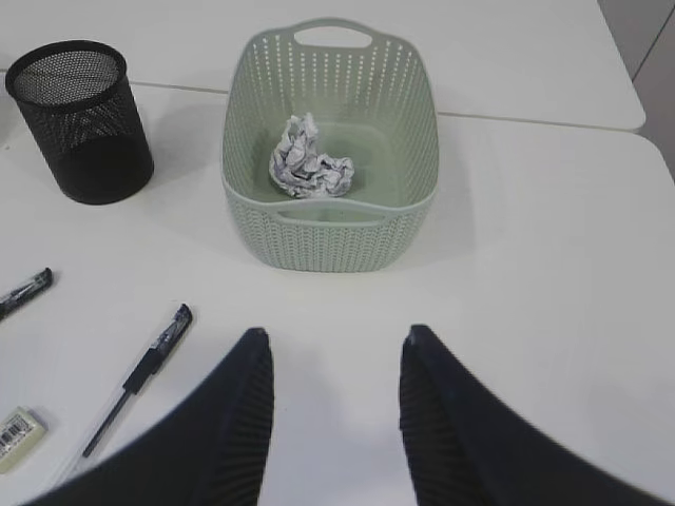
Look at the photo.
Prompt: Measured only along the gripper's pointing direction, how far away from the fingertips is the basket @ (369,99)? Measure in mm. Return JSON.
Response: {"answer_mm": 403}

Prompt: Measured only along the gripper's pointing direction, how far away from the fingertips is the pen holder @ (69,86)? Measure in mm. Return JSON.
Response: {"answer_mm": 350}

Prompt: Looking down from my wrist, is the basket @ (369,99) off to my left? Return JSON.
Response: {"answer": false}

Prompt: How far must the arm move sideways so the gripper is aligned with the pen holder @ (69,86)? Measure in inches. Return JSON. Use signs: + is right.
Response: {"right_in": -8.4}

